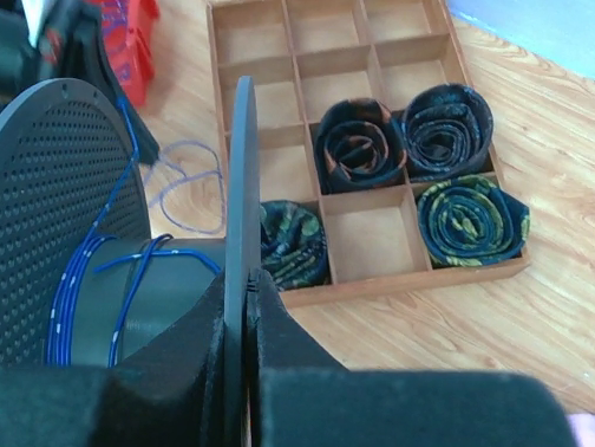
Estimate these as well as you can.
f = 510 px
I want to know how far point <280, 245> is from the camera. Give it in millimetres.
It's 448 millimetres away.
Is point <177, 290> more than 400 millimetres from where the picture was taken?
No
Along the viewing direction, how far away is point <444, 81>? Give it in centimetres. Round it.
57 centimetres.
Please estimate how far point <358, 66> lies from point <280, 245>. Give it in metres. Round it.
My estimate is 0.24 metres.
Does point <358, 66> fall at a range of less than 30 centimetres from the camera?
No
